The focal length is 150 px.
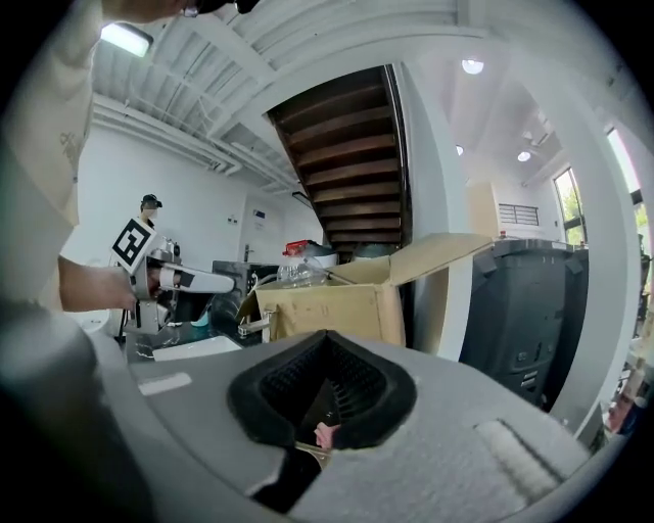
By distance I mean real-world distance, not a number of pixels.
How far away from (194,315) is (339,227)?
7.372 feet

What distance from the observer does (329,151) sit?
58.83 inches

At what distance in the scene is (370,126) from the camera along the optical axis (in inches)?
45.58

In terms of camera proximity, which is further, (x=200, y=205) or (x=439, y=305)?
(x=200, y=205)

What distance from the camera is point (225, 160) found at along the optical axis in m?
1.762

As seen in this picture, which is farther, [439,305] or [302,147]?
[302,147]

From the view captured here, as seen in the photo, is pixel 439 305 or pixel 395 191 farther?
pixel 395 191

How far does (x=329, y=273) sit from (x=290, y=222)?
10.054ft

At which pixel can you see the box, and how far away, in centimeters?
[328, 306], 42.1 centimeters

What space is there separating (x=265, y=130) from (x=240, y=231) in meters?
1.701

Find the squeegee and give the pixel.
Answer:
[304, 449]

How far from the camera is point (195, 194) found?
1748 millimetres

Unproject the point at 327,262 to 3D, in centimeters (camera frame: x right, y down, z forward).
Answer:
(0.0, 3.4, 155.4)

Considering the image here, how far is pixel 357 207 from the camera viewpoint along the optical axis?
6.545 feet

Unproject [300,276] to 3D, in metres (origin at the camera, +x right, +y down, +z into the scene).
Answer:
(-0.121, 0.081, 0.696)

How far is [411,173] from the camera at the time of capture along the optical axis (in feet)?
5.286

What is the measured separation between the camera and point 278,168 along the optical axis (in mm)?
2189

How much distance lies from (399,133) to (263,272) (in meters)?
1.617

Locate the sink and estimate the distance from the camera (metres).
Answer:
(193, 347), 0.400 metres

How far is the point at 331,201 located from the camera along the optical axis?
6.661 ft
